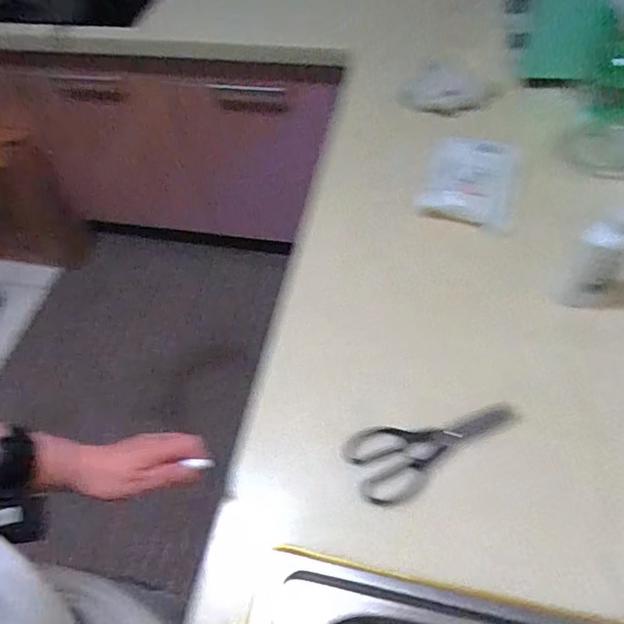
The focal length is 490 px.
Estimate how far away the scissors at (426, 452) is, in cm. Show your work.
Opposite edges: (343, 449), (517, 417)
Physical size across the line of sight: about 20.0 cm
Size in the image = sqrt((517 - 343)^2 + (449 - 417)^2) = 177 px
Distance from the camera = focal length * physical size / size in the image = 490 * 20.0 / 177 = 55.4 cm
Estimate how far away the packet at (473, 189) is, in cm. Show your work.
Opposite edges: (426, 171), (513, 191)
Physical size across the line of sight: about 13.9 cm
Size in the image = sqrt((513 - 426)^2 + (191 - 171)^2) = 89 px
Distance from the camera = focal length * physical size / size in the image = 490 * 13.9 / 89 = 76.5 cm
